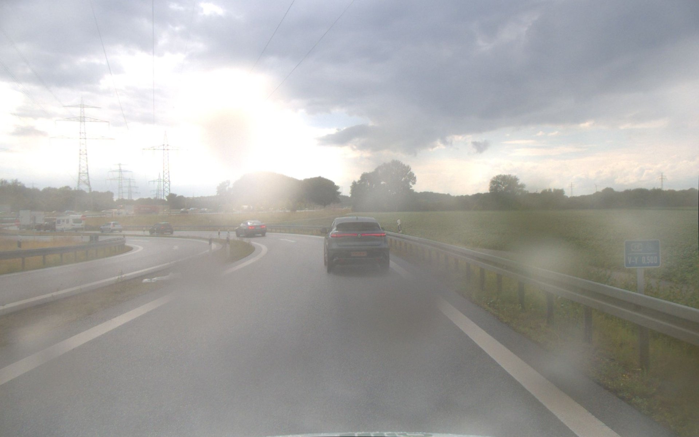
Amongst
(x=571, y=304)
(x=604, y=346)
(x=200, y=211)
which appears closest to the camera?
(x=604, y=346)

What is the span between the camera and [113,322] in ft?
27.8

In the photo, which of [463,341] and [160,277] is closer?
[463,341]

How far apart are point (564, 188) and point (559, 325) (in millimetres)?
1898

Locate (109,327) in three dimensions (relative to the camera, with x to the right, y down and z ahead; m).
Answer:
(-3.36, 1.47, 8.05)

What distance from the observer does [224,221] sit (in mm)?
25074

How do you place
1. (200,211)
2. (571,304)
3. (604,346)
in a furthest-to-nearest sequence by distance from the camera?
(200,211) → (571,304) → (604,346)

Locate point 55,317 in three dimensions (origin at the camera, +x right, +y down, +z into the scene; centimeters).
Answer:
(-487, 159, 954)

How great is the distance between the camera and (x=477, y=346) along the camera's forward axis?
6944 mm

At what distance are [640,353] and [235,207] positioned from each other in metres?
20.1

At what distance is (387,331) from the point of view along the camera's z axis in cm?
792

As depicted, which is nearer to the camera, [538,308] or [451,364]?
[451,364]

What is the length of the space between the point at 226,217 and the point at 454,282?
1403 centimetres

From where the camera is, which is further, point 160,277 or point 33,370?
point 160,277

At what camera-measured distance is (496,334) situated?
25.0 feet

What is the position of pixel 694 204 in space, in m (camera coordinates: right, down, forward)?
(4.28, -0.12, 7.42)

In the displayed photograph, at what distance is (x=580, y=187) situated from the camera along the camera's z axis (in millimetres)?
7741

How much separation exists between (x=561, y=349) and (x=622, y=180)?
1.99 metres

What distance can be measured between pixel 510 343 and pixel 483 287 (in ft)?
17.9

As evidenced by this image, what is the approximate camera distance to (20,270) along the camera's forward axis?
82.0 feet

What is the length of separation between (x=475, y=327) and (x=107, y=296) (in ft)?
26.4

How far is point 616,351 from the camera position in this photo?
274 inches

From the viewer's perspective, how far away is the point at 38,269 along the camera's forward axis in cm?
2412
